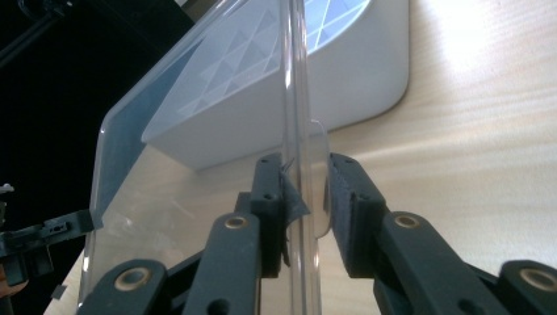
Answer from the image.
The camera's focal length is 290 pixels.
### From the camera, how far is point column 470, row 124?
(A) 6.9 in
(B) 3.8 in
(A) 6.9 in

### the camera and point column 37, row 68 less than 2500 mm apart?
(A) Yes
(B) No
(A) Yes

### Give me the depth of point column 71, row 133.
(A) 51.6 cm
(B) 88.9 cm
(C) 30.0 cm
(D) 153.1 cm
(D) 153.1 cm

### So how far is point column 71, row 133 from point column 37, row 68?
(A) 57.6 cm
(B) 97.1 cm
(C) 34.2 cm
(C) 34.2 cm

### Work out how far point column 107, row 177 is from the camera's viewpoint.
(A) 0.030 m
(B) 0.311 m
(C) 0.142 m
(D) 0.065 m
(B) 0.311 m

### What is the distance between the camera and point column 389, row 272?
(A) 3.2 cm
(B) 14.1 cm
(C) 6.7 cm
(C) 6.7 cm

